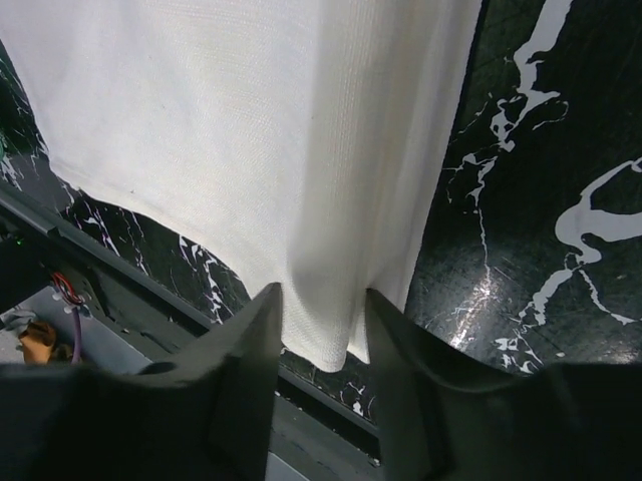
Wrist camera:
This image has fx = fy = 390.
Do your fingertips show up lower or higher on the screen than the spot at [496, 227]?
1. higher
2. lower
2

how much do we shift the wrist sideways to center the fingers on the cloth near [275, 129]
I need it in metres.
0.016 metres left.

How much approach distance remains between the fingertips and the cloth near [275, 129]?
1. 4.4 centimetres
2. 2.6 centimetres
1

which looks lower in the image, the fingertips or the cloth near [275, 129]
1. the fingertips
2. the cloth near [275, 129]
1

